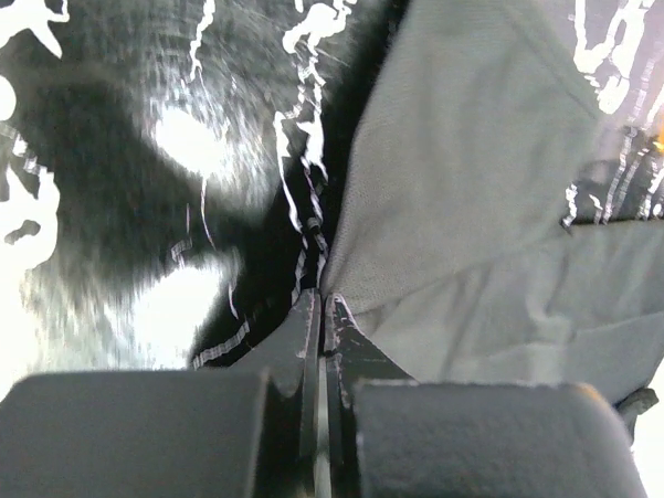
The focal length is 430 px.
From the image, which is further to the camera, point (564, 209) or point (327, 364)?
point (564, 209)

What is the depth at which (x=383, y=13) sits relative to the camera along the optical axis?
149mm

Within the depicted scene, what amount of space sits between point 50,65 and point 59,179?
1.16 inches

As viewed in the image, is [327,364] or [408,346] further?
[408,346]

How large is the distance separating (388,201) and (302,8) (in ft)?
0.27

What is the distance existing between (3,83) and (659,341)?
596 millimetres

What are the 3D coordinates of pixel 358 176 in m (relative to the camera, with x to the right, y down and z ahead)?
(0.010, -0.029, 0.169)

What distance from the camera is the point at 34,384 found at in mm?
34

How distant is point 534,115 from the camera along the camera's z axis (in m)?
0.21

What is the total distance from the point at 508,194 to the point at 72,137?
0.20 meters

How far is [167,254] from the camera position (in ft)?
0.47

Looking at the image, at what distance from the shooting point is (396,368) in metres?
0.08

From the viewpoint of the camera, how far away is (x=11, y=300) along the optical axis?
123 mm

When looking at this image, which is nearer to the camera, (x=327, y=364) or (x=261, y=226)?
(x=327, y=364)

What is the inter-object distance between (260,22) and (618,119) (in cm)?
23.3

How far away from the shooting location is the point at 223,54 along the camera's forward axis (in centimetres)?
12.7

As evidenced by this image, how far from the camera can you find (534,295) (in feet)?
0.93

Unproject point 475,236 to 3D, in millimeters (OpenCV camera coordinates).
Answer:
(75, -6, 224)

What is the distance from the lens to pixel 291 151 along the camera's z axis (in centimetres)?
15.2

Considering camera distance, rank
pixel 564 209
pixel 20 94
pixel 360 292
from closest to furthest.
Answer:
pixel 20 94
pixel 360 292
pixel 564 209

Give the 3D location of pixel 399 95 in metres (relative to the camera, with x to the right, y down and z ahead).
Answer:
(0.026, -0.059, 0.166)

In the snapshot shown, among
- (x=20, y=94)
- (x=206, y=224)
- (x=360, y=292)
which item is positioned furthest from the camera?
(x=360, y=292)

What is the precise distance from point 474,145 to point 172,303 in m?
0.15
